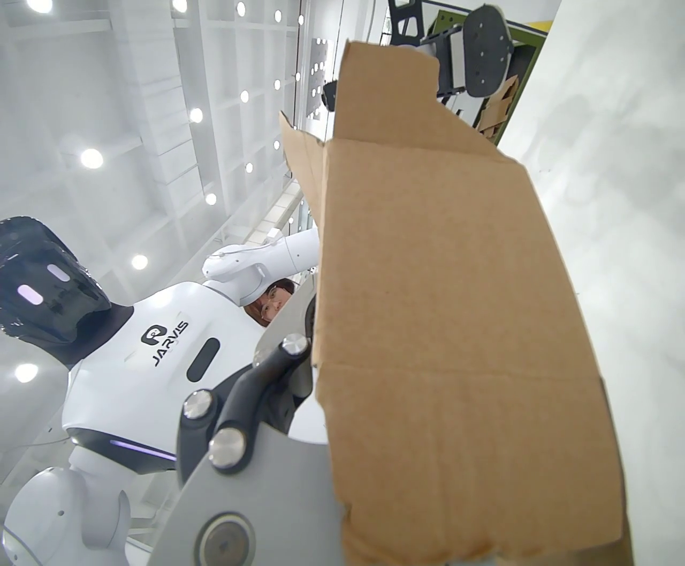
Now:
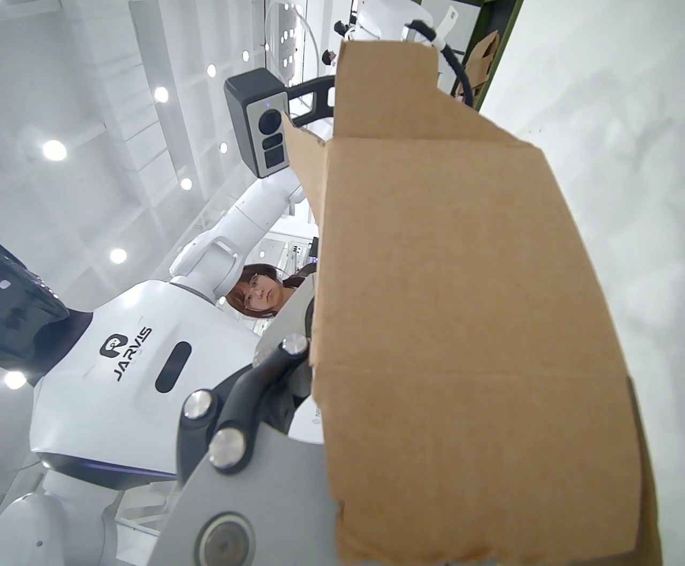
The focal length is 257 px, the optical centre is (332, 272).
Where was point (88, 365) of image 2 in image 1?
[128, 351]
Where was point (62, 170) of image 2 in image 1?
[97, 178]
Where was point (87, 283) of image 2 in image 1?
[107, 286]
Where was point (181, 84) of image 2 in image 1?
[215, 107]
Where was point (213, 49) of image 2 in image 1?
[248, 76]
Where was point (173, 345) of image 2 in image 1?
[205, 340]
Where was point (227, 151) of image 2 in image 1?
[252, 171]
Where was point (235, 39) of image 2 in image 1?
[268, 68]
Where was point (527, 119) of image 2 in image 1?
[538, 157]
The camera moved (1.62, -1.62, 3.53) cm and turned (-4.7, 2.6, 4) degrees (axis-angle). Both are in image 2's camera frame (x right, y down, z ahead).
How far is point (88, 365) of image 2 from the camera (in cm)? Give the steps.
Same point in image 1: (128, 351)
Lens distortion: too large to triangulate
Depth by eye: about 30.4 cm
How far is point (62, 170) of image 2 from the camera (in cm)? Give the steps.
Same point in image 1: (97, 178)
Lens distortion: too large to triangulate
Depth by eye: about 322.9 cm
